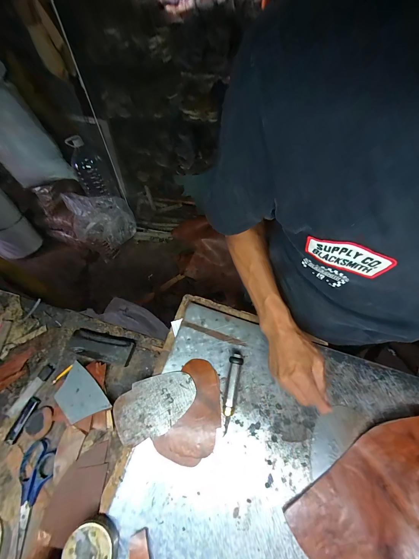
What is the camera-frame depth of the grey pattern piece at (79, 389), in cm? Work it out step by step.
Opposite edges: (75, 361), (105, 410)
Real span parallel to the image plane ≈ 11.7 cm
Span in pixels = √((105 − 75)² + (410 − 361)²) = 57 px
Focal length ≈ 230 px
Depth = focal length × real span ÷ span in pixels = 230 × 11.7 ÷ 57 = 47.2 cm
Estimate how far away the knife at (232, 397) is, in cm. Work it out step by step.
Opposite edges: (236, 348), (224, 435)
Real span parallel to the image plane ≈ 16.3 cm
Span in pixels = √((236 − 224)² + (435 − 348)²) = 88 px
Depth = focal length × real span ÷ span in pixels = 230 × 16.3 ÷ 88 = 42.6 cm
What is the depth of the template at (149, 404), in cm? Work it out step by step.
Opposite edges: (114, 423), (196, 389)
Real span parallel to the image plane ≈ 16.8 cm
Span in pixels = √((196 − 114)² + (423 − 389)²) = 89 px
Depth = focal length × real span ÷ span in pixels = 230 × 16.8 ÷ 89 = 43.4 cm
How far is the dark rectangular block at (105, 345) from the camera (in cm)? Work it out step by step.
Opposite edges: (69, 340), (133, 354)
Real span parallel to the image plane ≈ 14.6 cm
Span in pixels = √((133 − 69)² + (354 − 340)²) = 66 px
Depth = focal length × real span ÷ span in pixels = 230 × 14.6 ÷ 66 = 50.9 cm
